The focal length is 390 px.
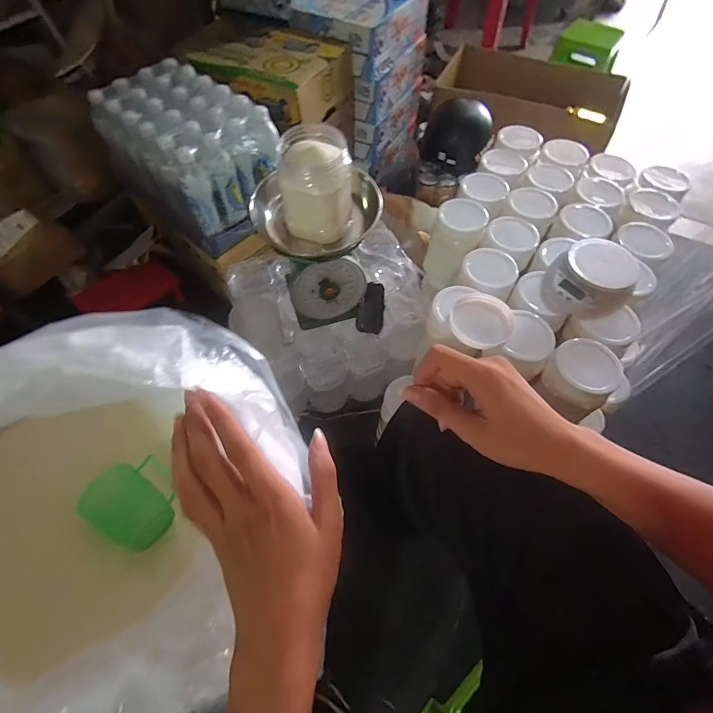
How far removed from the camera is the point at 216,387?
282 mm

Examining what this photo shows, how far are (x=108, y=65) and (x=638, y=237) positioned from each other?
1307 millimetres

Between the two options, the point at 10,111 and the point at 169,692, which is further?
the point at 10,111

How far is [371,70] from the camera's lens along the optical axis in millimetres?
1049

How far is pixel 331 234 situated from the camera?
1.951 ft

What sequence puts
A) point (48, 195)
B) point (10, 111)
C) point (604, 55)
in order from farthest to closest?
point (604, 55) > point (48, 195) > point (10, 111)

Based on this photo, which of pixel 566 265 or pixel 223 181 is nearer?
pixel 566 265

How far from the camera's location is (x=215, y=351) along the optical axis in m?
0.307

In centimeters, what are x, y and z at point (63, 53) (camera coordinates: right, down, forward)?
(-83.5, -86.2, 109.8)

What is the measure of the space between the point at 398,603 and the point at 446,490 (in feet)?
1.337

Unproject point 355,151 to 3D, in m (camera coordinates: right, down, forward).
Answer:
(-0.002, -0.652, 1.225)

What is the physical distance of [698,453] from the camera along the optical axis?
3.203ft

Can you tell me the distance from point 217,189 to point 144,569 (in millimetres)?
736

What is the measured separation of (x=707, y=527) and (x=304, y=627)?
0.301 meters

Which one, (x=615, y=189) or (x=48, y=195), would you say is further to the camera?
(x=48, y=195)

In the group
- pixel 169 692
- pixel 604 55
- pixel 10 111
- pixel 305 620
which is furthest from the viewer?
pixel 604 55

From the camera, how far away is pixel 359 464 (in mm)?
737

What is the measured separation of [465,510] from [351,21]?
1150 millimetres

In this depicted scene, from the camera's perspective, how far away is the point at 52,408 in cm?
29.7

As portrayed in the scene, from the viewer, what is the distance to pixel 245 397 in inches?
11.70

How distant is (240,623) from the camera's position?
25.4 centimetres

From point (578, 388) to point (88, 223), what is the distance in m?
1.245

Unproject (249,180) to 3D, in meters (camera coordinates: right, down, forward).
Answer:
(-0.238, -0.393, 0.860)
